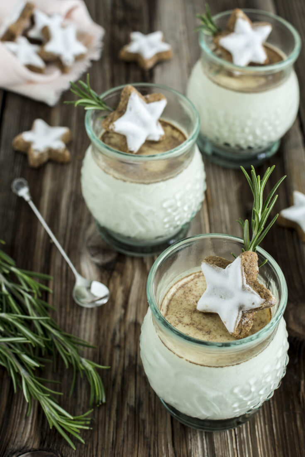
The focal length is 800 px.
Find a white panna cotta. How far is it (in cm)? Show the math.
Pixel: (208, 364)
Edge pixels: (143, 322), (272, 393)
Span in pixels = √((272 - 143)² + (393 - 322)²) = 147 px
Physical span ≈ 7.7 cm
Distance from the camera = focal length × physical span / span in pixels = 800 × 7.7 / 147 = 41.9 cm
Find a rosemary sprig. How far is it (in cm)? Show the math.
Pixel: (259, 209)
Edge pixels: (259, 265), (269, 167)
Span in pixels = √((269 - 259)² + (265 - 167)²) = 99 px
Physical span ≈ 5.0 cm
Distance from the camera = focal length × physical span / span in pixels = 800 × 5.0 / 99 = 40.4 cm
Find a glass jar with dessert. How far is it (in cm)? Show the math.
Pixel: (215, 327)
Edge pixels: (206, 430), (263, 181)
Span in pixels = √((263 - 206)² + (430 - 181)²) = 255 px
Physical span ≈ 13.3 cm
Distance from the camera = focal length × physical span / span in pixels = 800 × 13.3 / 255 = 41.7 cm
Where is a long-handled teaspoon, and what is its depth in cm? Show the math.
Pixel: (82, 284)
Edge pixels: (14, 180), (98, 305)
Span in pixels = √((98 - 14)² + (305 - 180)²) = 151 px
Physical span ≈ 9.9 cm
Distance from the camera = focal length × physical span / span in pixels = 800 × 9.9 / 151 = 52.5 cm
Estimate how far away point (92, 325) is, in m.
0.507
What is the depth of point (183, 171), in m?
0.501
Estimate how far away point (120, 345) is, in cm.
49.7
